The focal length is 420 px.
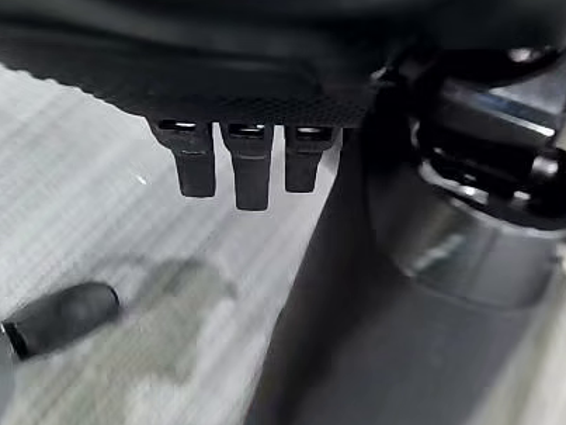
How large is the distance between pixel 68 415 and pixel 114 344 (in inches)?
3.94

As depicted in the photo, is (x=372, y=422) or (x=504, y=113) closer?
(x=504, y=113)

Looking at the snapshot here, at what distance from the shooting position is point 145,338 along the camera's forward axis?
0.620 meters

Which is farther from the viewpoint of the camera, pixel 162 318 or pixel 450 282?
pixel 162 318

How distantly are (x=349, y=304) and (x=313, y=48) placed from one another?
0.176 ft

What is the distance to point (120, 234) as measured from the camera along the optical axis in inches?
24.69

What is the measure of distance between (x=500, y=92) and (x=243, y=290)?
24.60 inches

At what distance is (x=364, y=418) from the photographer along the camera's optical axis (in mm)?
100

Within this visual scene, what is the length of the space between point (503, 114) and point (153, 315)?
61.9 centimetres

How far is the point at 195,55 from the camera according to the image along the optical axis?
0.211 feet

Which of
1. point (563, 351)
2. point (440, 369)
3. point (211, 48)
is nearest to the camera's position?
point (211, 48)

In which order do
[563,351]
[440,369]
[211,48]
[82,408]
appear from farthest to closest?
1. [563,351]
2. [82,408]
3. [440,369]
4. [211,48]

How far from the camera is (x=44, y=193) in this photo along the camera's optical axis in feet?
1.997

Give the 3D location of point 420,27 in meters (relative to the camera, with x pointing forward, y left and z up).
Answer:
(0.058, -0.019, 0.026)

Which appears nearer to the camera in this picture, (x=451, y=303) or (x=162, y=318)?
(x=451, y=303)

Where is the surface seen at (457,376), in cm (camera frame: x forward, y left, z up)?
(8.8, -3.7, -3.4)

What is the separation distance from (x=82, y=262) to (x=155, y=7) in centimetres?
61.7

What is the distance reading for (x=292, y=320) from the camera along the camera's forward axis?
0.363ft

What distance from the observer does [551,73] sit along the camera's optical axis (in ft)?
0.235

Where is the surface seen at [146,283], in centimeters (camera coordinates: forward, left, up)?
(62.9, 19.5, -10.2)

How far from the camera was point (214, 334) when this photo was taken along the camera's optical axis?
650 mm

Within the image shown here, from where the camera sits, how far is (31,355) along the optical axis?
1.671ft
